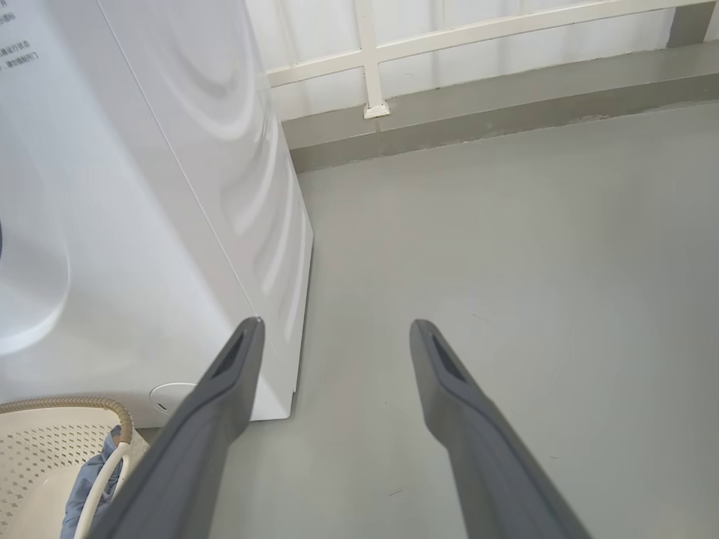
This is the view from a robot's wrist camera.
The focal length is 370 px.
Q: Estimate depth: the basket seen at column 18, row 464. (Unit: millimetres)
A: Around 449 millimetres.
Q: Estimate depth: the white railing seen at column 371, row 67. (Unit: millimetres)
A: Around 976 millimetres.
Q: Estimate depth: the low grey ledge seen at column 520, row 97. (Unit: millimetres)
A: Around 975 millimetres.
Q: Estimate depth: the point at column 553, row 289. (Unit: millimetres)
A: Around 587 millimetres.
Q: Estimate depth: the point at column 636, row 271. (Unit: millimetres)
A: Around 583 millimetres.
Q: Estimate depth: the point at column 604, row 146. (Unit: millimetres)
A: Around 862 millimetres.
